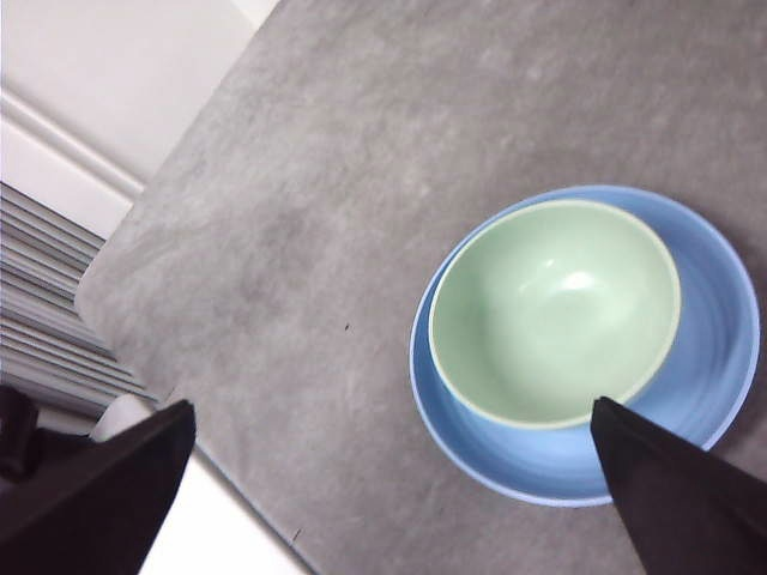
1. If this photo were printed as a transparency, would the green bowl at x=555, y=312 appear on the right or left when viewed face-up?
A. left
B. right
B.
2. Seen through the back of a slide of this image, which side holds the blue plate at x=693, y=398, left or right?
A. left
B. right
A.
